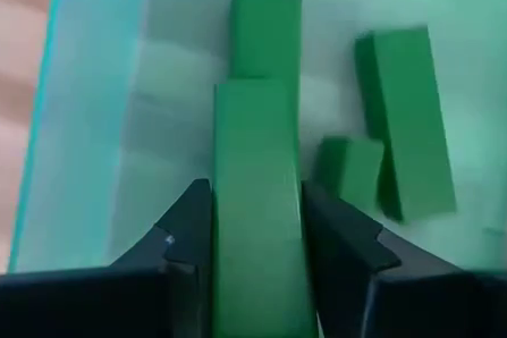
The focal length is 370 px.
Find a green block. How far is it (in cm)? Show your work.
Pixel: (395, 67)
Opposite edges: (389, 32), (419, 218)
Span in the image = sqrt((419 - 389)**2 + (218 - 32)**2) = 188 px
Physical span ~ 7.3 cm
Distance = focal length * physical span / span in the image = 370 * 7.3 / 188 = 14.4 cm
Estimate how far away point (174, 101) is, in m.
0.143
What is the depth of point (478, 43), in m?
0.160
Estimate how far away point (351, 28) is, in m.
0.152
